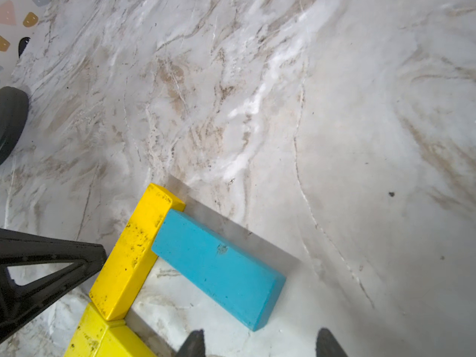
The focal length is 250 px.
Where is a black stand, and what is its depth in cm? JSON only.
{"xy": [0, 119], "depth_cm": 32.8}
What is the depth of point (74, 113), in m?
0.29
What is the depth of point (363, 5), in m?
0.17
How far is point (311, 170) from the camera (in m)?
0.15
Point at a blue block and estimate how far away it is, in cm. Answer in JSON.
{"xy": [239, 281], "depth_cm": 13.8}
